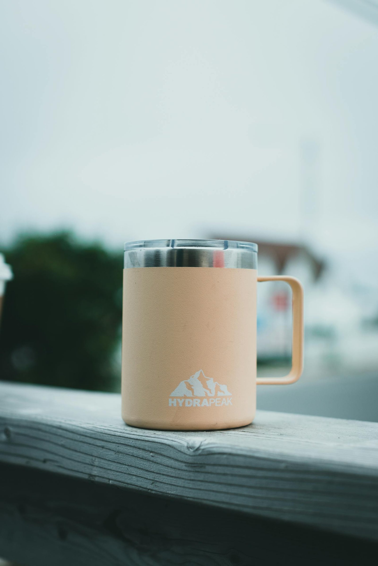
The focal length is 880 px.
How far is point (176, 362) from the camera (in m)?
0.556
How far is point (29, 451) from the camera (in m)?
0.615
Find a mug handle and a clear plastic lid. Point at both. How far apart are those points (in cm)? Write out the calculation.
Mug handle: pixel (296, 331), depth ≈ 60.2 cm
Clear plastic lid: pixel (191, 244), depth ≈ 56.9 cm
Offset across the image ≈ 9.2 cm
Depth offset = 60.2 - 56.9 = 3.3 cm
Straight-line distance = sqrt(offset across the image^2 + depth offset^2) = sqrt(9.2^2 + 3.3^2) = 9.8 cm
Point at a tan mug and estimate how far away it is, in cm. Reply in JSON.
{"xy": [195, 333], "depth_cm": 55.8}
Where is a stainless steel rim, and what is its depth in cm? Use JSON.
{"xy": [191, 254], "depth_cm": 56.2}
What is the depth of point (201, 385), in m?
0.557
